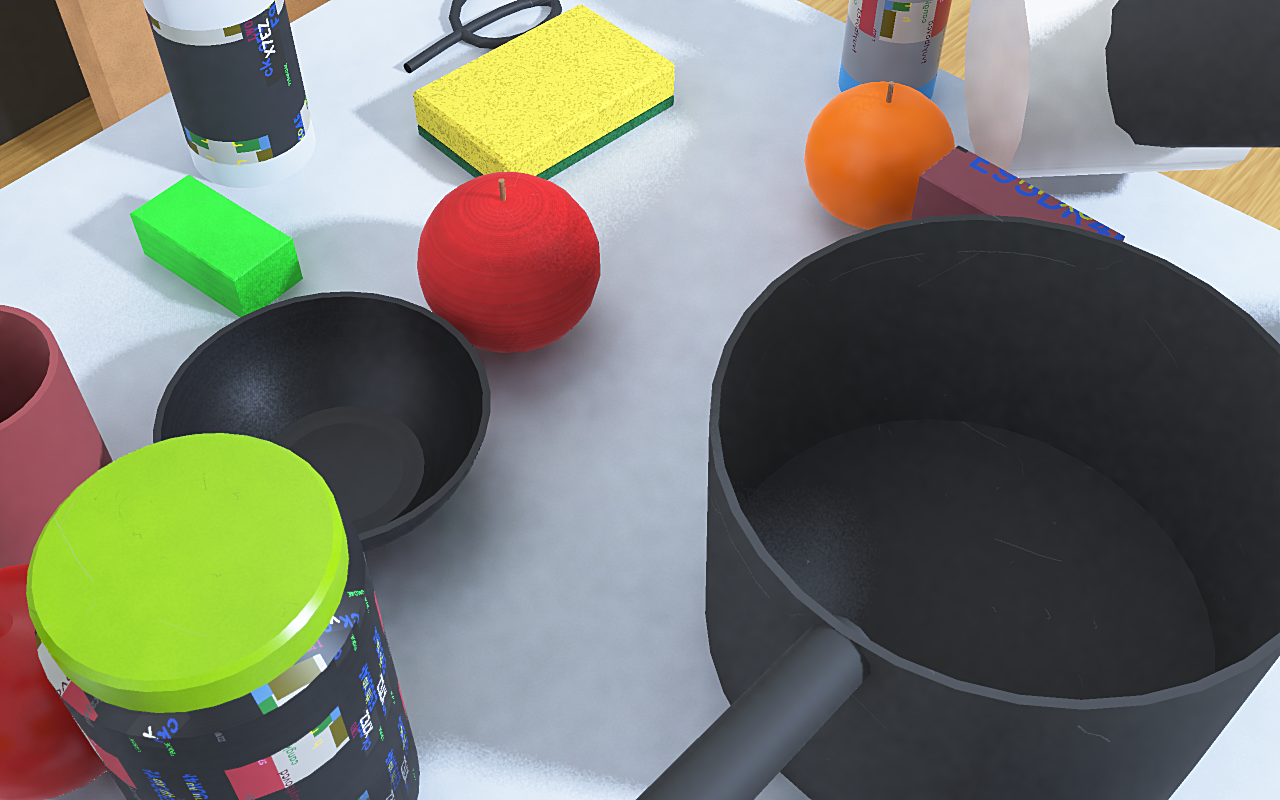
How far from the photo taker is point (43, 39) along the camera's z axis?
1997mm

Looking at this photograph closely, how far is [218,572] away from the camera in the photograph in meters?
0.367

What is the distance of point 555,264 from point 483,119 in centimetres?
14.4

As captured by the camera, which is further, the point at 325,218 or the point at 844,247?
the point at 325,218

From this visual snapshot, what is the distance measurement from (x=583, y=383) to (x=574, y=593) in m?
0.107

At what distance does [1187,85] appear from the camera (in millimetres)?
555

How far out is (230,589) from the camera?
36.4 cm

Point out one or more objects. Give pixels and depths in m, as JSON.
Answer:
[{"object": "jar", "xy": [220, 629], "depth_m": 0.356}, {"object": "bowl", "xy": [345, 400], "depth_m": 0.597}]

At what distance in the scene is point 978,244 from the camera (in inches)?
20.46

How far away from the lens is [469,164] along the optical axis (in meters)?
0.696

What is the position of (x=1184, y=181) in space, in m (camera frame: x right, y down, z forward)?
(0.773, -0.310, 1.989)

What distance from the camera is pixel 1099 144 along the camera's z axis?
613 millimetres

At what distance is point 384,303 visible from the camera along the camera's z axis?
584mm

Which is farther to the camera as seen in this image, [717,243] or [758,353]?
[717,243]

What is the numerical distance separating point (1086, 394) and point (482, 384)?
0.239 meters

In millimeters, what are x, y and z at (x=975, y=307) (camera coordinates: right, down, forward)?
(130, -36, 543)

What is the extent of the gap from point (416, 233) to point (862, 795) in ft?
1.144
